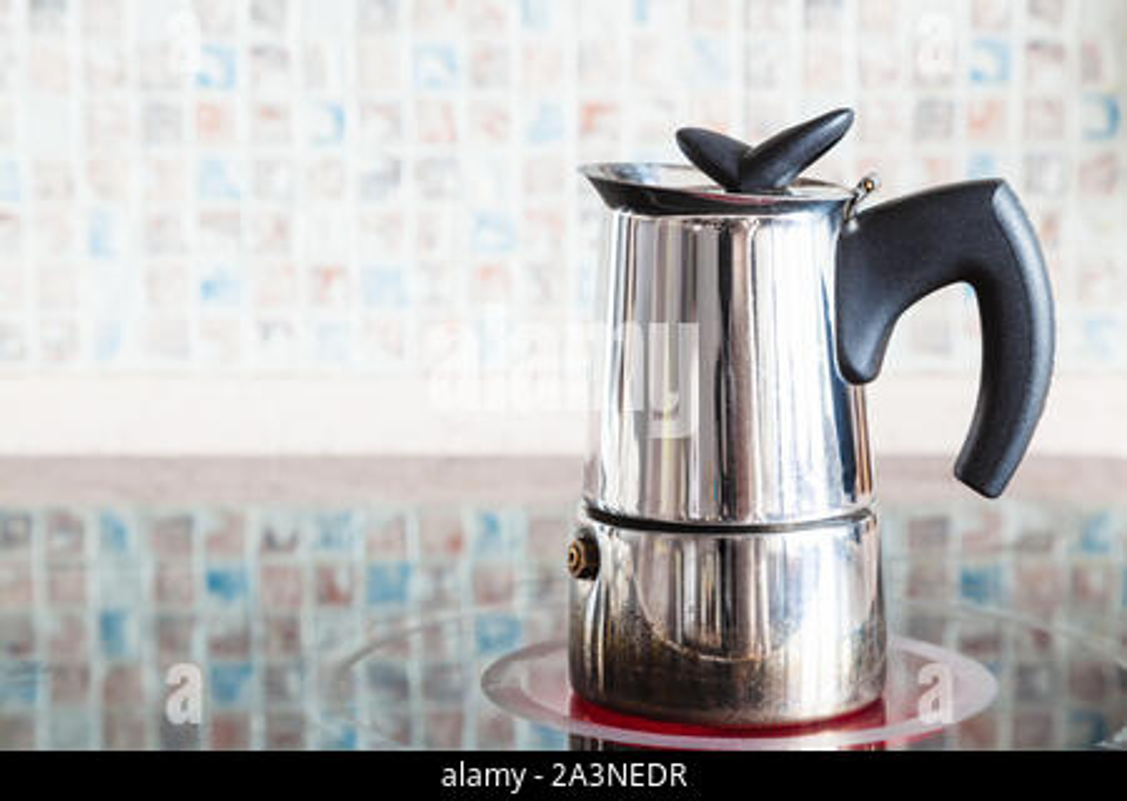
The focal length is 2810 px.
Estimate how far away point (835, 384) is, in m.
0.875
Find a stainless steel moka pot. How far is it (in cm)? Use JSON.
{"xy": [770, 421], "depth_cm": 86.3}
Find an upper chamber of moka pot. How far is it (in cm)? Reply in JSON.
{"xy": [725, 344], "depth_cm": 86.2}
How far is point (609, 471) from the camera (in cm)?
88.8
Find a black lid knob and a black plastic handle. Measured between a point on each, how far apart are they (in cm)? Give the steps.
Black lid knob: pixel (765, 156), depth ≈ 85.7 cm
Black plastic handle: pixel (1000, 289), depth ≈ 86.2 cm
Gap across the image ≈ 8.3 cm
Depth gap = 86.2 - 85.7 = 0.5 cm
Distance = √(gap across the image² + depth gap²) = √(8.3² + 0.5²) = 8.3 cm
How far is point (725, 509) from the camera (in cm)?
86.1
